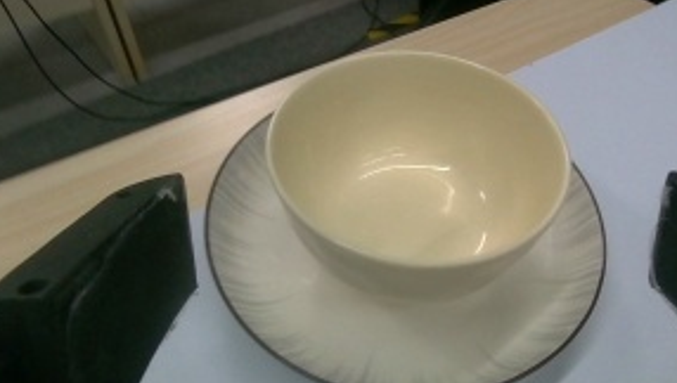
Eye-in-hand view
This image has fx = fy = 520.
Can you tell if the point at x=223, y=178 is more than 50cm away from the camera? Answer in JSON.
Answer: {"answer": false}
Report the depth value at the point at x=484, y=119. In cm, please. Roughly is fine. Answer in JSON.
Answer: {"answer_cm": 24}
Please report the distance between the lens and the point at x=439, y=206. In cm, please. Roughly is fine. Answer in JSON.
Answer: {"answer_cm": 26}
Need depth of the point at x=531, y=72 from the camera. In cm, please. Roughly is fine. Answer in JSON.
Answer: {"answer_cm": 35}
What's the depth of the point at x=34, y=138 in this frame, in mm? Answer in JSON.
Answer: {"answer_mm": 1372}
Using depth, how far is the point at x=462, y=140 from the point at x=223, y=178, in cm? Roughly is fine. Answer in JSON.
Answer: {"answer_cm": 12}
